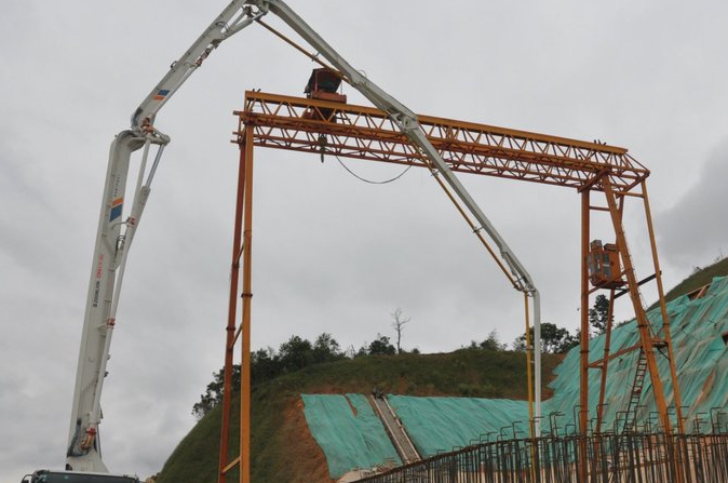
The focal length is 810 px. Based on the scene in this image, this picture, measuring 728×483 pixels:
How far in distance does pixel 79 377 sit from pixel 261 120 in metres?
11.0

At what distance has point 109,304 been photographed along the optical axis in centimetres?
1619

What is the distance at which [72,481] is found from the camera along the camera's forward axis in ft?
46.0

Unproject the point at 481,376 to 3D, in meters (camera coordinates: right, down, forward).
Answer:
(10.17, 11.72, 70.09)

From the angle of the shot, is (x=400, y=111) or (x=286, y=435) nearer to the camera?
(x=400, y=111)

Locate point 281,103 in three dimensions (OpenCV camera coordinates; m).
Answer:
(-2.49, -4.16, 24.66)

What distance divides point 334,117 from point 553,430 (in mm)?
13495

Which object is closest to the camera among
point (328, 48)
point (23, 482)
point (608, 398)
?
point (23, 482)

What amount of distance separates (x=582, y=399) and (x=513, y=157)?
856cm

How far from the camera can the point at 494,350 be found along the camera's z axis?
75304 millimetres

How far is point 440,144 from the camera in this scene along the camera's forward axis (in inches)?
1059

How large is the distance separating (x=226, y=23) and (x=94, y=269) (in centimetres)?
717

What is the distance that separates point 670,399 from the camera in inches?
1757

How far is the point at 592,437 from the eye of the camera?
1365 centimetres

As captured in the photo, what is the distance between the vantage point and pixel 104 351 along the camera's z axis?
15814 mm

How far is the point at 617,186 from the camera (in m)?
30.0

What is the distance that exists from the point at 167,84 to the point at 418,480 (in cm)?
1030

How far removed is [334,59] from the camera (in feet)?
74.0

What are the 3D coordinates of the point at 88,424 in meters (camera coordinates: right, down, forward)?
(-5.24, 3.47, 15.43)

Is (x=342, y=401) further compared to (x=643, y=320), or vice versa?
(x=342, y=401)

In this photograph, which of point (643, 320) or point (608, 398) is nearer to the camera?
point (643, 320)

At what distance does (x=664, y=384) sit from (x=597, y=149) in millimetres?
23791

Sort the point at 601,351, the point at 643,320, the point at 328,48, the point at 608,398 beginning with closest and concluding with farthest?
1. the point at 328,48
2. the point at 643,320
3. the point at 608,398
4. the point at 601,351
